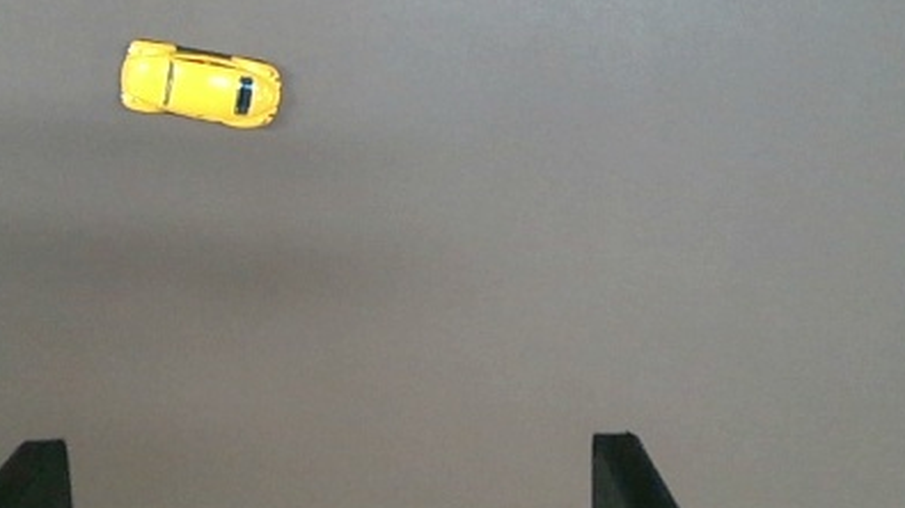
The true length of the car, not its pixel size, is 11 cm.
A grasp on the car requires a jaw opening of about 4 cm.
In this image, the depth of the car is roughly 57 cm.
